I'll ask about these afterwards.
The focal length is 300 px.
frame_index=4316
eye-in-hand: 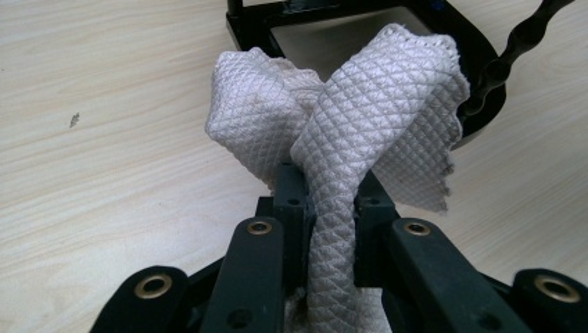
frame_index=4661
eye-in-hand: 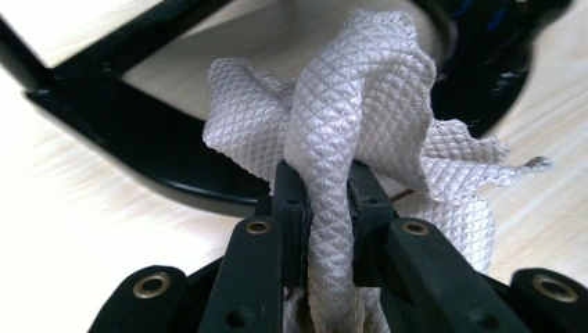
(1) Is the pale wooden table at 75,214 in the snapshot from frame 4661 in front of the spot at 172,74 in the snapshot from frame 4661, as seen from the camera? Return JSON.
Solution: {"estimate": true}
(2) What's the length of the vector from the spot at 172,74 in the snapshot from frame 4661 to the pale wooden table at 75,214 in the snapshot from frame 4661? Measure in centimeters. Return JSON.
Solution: {"estimate_cm": 10.0}
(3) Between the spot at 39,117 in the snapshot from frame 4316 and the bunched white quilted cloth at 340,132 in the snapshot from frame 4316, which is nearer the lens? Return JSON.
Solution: {"estimate": "bunched white quilted cloth at 340,132 in the snapshot from frame 4316"}
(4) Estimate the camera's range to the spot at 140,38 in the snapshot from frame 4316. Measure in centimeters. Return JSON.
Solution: {"estimate_cm": 31.5}
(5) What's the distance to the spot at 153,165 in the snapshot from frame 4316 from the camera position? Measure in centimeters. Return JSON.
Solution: {"estimate_cm": 23.6}
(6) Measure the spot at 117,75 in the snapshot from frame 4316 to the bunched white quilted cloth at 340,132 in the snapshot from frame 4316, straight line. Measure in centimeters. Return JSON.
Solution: {"estimate_cm": 28.1}
